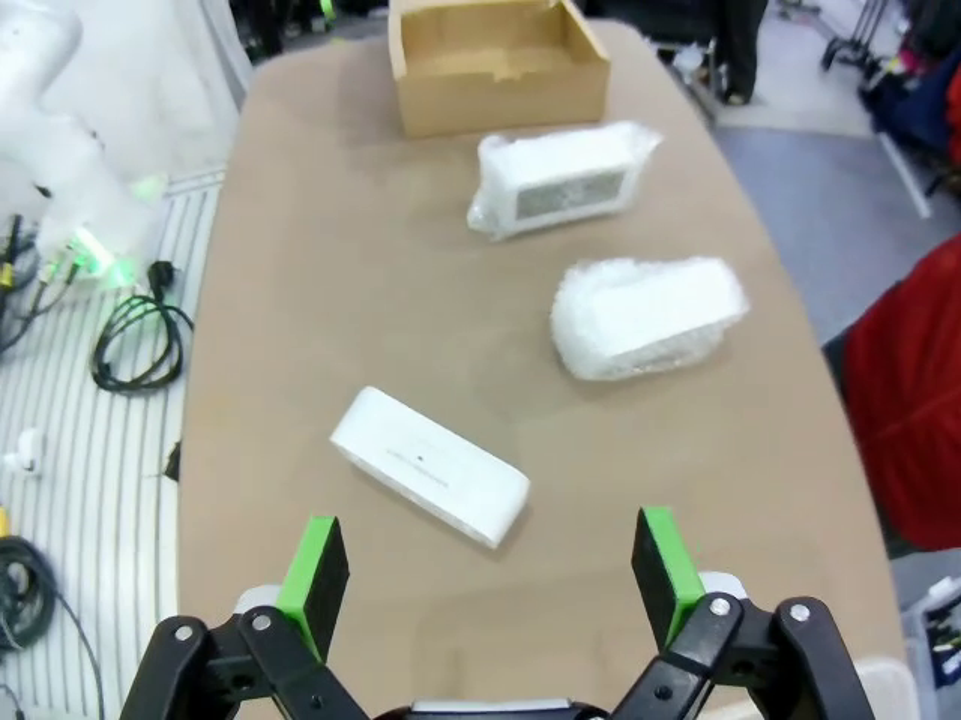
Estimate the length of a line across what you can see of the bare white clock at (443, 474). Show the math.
True size ~ 13.6 cm
Opposite edges: (342, 415), (516, 516)
Size in pixels = sqrt((516 - 342)**2 + (516 - 415)**2) = 201 px
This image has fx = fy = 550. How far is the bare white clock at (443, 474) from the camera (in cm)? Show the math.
Depth = focal length * true size / size in pixels = 550 * 13.6 / 201 = 37.2 cm
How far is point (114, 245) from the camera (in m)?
0.67
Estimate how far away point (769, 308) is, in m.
0.48
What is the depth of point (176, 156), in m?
1.64
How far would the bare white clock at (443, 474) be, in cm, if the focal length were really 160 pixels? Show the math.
Depth = focal length * true size / size in pixels = 160 * 13.6 / 201 = 10.8 cm
